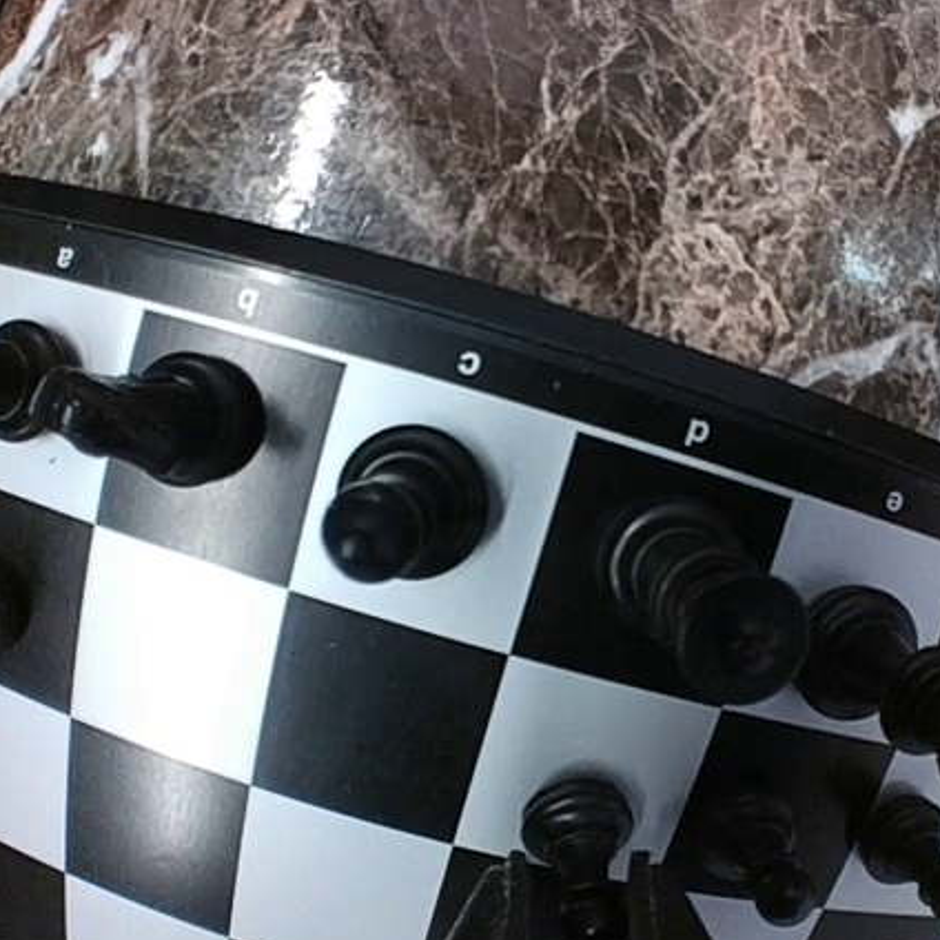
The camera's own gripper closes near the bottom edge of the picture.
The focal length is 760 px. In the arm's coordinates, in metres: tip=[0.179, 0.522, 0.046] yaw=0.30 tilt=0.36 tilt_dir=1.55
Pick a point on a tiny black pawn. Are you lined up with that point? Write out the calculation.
Tiny black pawn: pixel (579, 821)
Going straight down, the gripper lands at: (578, 896)
Offset right in the image ≈ 0.001 m
Offset up in the image ≈ 0.010 m
Image right, in the arm's axes = (cos(yaw), sin(yaw)) = (cos(0.30), sin(0.30)) = (0.955, 0.296)
Image up, in the arm's axes = (-sin(yaw), cos(yaw)) = (-0.296, 0.955)
Move = offset right × image right + offset up × image up = 0.001 × (0.955, 0.296) + 0.010 × (-0.296, 0.955) = (-0.002, 0.010) m
New position = tip + move = (0.179, 0.522) + (-0.002, 0.010) = (0.177, 0.532) m
Distance to move = √((-0.002)² + 0.010²) = 0.010 m
Lined up (within 0.02 m)? 0.010 < 0.02, so yes
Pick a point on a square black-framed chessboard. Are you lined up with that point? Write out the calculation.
Square black-framed chessboard: pixel (205, 814)
Going straight down, the gripper lands at: (578, 896)
Offset right in the image ≈ -0.056 m
Offset up in the image ≈ 0.005 m
Image right, in the arm's axes = (cos(yaw), sin(yaw)) = (cos(0.30), sin(0.30)) = (0.955, 0.296)
Image up, in the arm's axes = (-sin(yaw), cos(yaw)) = (-0.296, 0.955)
Move = offset right × image right + offset up × image up = -0.056 × (0.955, 0.296) + 0.005 × (-0.296, 0.955) = (-0.055, -0.012) m
New position = tip + move = (0.179, 0.522) + (-0.055, -0.012) = (0.124, 0.510) m
Distance to move = √((-0.055)² + (-0.012)²) = 0.056 m
Lined up (within 0.02 m)? 0.056 ≥ 0.02, so no
